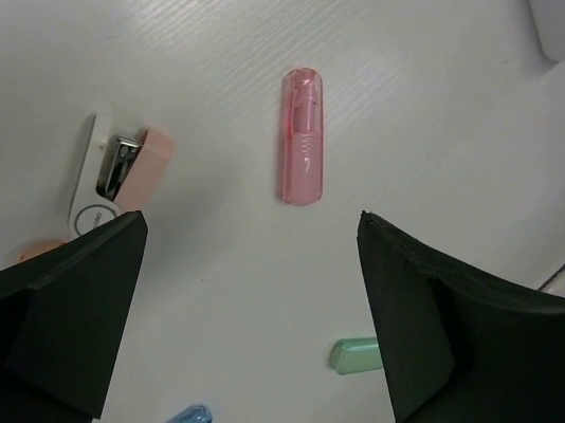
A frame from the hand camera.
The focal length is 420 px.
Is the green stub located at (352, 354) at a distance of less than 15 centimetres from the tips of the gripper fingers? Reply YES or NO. NO
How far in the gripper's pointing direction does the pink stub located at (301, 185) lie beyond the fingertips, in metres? Approx. 0.077 metres.
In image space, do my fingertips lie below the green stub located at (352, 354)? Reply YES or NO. NO.
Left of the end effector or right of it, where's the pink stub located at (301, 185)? Right, judging by the image.
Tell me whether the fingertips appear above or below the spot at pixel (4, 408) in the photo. In the photo, the fingertips are above the spot at pixel (4, 408).
